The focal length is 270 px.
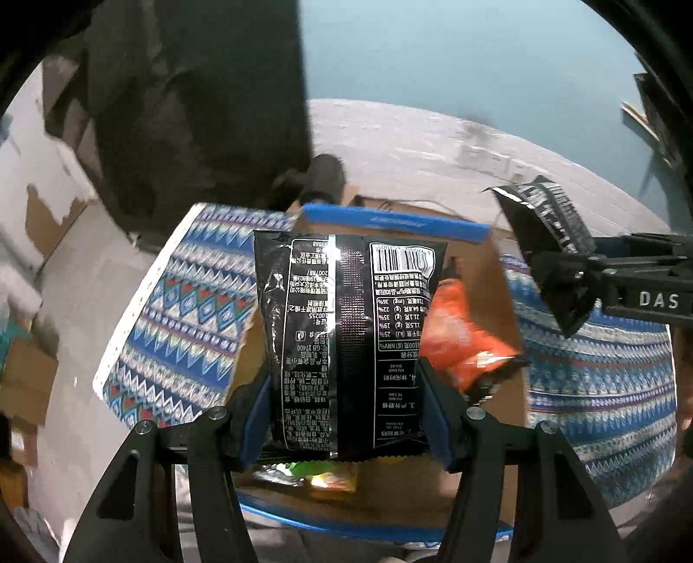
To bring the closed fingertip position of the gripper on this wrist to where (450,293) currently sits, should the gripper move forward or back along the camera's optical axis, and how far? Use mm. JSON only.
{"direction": "forward", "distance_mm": 107}

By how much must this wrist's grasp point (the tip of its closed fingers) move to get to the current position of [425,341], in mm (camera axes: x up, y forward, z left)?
(4, 29, -51)

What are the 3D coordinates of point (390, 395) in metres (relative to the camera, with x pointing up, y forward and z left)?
(-0.039, 0.094, -0.017)

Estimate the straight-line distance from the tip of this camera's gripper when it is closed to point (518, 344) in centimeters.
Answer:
15.8

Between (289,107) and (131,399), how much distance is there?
77.4 cm

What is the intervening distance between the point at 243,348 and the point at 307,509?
139mm

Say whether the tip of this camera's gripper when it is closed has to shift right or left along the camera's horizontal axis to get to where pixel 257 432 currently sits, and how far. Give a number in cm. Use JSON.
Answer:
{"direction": "left", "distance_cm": 2.8}

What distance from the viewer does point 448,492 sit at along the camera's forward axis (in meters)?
0.206

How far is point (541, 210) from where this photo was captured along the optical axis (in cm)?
12.2

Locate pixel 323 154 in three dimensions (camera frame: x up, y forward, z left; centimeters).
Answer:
(48.3, 84.6, 7.4)

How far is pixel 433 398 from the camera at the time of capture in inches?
3.14

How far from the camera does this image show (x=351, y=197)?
0.882 metres

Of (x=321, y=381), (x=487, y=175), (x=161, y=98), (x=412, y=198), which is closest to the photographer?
(x=321, y=381)

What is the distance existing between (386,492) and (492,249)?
0.925 ft

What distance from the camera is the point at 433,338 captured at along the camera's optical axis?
6.33 inches

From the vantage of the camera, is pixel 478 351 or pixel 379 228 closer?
pixel 478 351

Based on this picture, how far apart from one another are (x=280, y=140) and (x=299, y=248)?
69.5 cm

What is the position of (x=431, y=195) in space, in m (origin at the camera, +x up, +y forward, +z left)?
(0.353, 0.889, -0.316)

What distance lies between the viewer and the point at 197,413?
0.269 metres

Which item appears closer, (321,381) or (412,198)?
(321,381)

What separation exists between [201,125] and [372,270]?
1.609 ft

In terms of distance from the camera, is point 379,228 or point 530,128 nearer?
point 379,228

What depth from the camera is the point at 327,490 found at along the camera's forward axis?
19.4 centimetres

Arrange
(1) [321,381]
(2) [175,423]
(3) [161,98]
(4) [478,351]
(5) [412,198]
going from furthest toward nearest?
(5) [412,198], (3) [161,98], (2) [175,423], (4) [478,351], (1) [321,381]

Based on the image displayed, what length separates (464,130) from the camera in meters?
0.650

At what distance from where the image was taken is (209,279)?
14.86 inches

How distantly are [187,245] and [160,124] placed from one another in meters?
0.246
